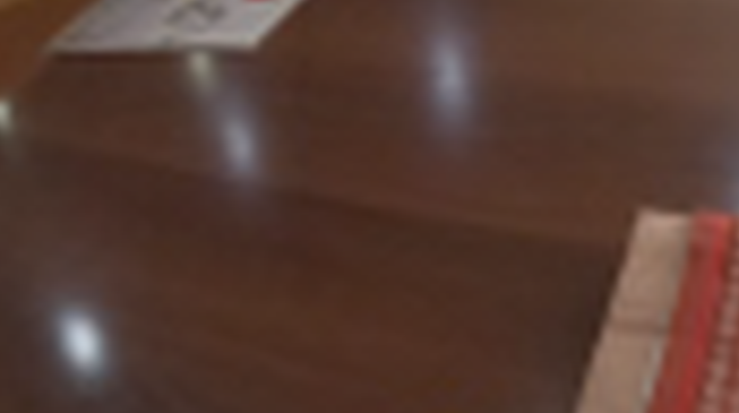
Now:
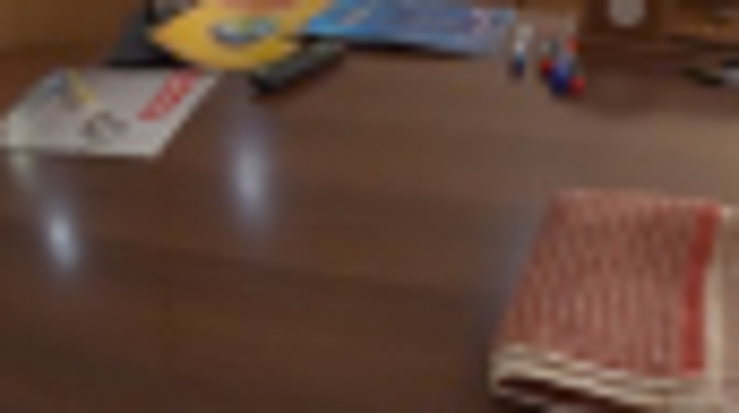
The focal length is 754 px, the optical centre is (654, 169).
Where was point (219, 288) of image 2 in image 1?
[303, 244]
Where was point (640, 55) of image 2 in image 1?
out of view
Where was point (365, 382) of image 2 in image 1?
out of view
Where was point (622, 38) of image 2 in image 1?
out of view
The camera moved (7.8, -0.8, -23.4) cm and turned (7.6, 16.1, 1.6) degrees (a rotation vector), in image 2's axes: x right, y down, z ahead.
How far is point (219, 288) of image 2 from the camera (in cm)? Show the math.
Same point in image 1: (303, 244)
Lens distortion: too large to triangulate
Depth by eye ~ 50.4 cm
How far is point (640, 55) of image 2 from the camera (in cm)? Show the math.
Same point in image 1: out of view, so can't triangulate
Depth by eye ~ 102.5 cm
